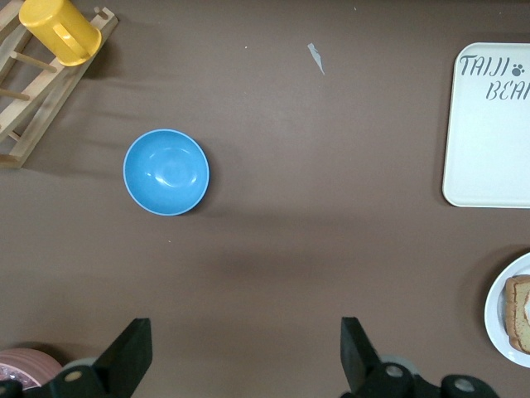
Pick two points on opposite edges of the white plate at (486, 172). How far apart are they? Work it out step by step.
Actual size ≈ 26.6 cm
Opposite edges: (486, 43), (486, 206)
Apparent size = 206 - 43 = 163 px
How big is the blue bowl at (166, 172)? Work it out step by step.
Actual size ≈ 13.5 cm
Opposite edges: (166, 129), (166, 215)
Apparent size = 215 - 129 = 86 px
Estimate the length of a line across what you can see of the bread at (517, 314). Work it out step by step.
Actual size ≈ 12.4 cm
Opposite edges: (517, 276), (517, 349)
Apparent size = 349 - 276 = 73 px
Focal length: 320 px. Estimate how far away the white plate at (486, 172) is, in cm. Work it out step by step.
Distance = focal length × actual size / apparent size = 320 × 26.6 / 163 = 52.2 cm
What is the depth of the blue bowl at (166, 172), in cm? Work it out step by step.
Distance = focal length × actual size / apparent size = 320 × 13.5 / 86 = 50.2 cm
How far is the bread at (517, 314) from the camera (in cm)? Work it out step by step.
Distance = focal length × actual size / apparent size = 320 × 12.4 / 73 = 54.4 cm
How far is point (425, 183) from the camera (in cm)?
54.7
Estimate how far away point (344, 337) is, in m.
0.142
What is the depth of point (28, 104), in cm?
47.9
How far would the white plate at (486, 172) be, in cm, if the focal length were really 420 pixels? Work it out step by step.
Distance = focal length × actual size / apparent size = 420 × 26.6 / 163 = 68.5 cm
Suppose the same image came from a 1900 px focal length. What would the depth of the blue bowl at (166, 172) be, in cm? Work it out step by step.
Distance = focal length × actual size / apparent size = 1900 × 13.5 / 86 = 298.3 cm
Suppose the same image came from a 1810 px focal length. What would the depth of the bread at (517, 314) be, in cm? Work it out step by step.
Distance = focal length × actual size / apparent size = 1810 × 12.4 / 73 = 307.5 cm
